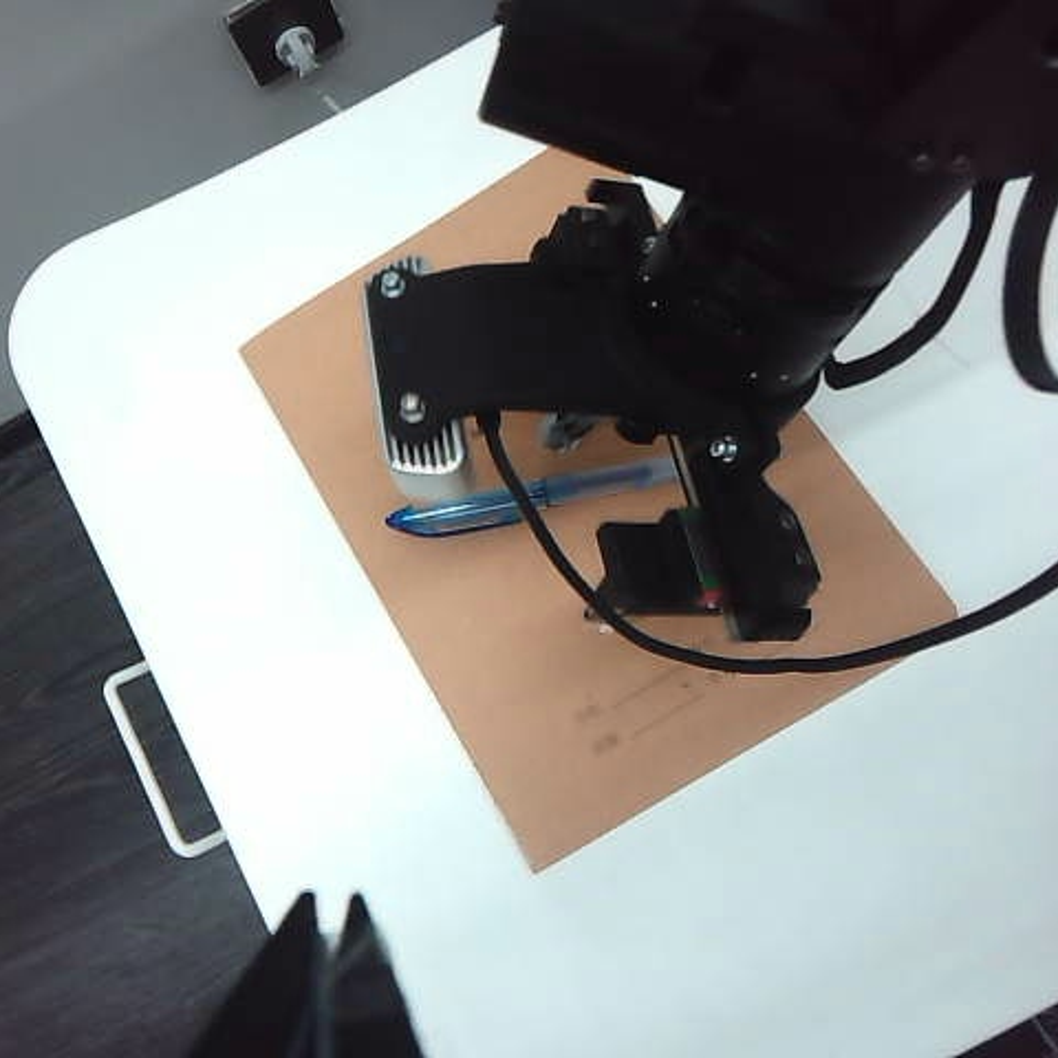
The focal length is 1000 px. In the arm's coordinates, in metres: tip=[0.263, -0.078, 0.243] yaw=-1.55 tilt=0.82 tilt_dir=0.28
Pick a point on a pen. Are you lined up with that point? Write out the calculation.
Pen: pixel (461, 514)
Spot straight below the gripper: (603, 849)
Offset right in the picture ≈ -0.049 m
Offset up in the picture ≈ 0.126 m
Picture right, in the arm's axes = (cos(yaw), sin(yaw)) = (cos(-1.55), sin(-1.55)) = (0.021, -1.000)
Picture up, in the arm's axes = (-sin(yaw), cos(yaw)) = (1.000, 0.021)
Move = offset right * picture right + offset up * picture up = -0.049 * (0.021, -1.000) + 0.126 * (1.000, 0.021) = (0.125, 0.052) m
Goal = tip + move = (0.263, -0.078) + (0.125, 0.052) = (0.388, -0.026) m
Distance to move = sqrt(0.125^2 + 0.052^2) = 0.135 m
Lined up (within 0.02 m)? 0.135 >= 0.02, so no
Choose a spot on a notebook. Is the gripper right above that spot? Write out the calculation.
Notebook: pixel (516, 706)
Spot straight below the gripper: (603, 849)
Offset right in the picture ≈ -0.031 m
Offset up in the picture ≈ 0.052 m
Picture right, in the arm's axes = (cos(yaw), sin(yaw)) = (cos(-1.55), sin(-1.55)) = (0.021, -1.000)
Picture up, in the arm's axes = (-sin(yaw), cos(yaw)) = (1.000, 0.021)
Move = offset right * picture right + offset up * picture up = -0.031 * (0.021, -1.000) + 0.052 * (1.000, 0.021) = (0.051, 0.032) m
Goal = tip + move = (0.263, -0.078) + (0.051, 0.032) = (0.314, -0.046) m
Distance to move = sqrt(0.051^2 + 0.032^2) = 0.060 m
Lined up (within 0.02 m)? 0.060 >= 0.02, so no
